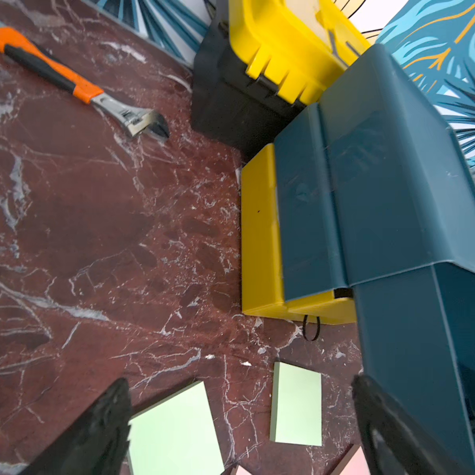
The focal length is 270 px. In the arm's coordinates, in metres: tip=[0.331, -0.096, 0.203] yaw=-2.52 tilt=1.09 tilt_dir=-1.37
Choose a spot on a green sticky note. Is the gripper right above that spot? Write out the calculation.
Green sticky note: at (297, 393)
Spot straight below the gripper: (106, 384)
Gap right in the picture ≈ 0.221 m
Gap up in the picture ≈ -0.009 m
Picture right, in the arm's axes = (cos(yaw), sin(yaw)) = (cos(-2.52), sin(-2.52)) = (-0.813, -0.582)
Picture up, in the arm's axes = (-sin(yaw), cos(yaw)) = (0.582, -0.813)
Move = gap right × picture right + gap up × picture up = 0.221 × (-0.813, -0.582) + (-0.009) × (0.582, -0.813) = (-0.185, -0.121) m
Target = tip + move = (0.331, -0.096) + (-0.185, -0.121) = (0.146, -0.217) m
Length of the move = √((-0.185)² + (-0.121)²) = 0.221 m
Lined up (within 0.02 m)? 0.221 ≥ 0.02, so no
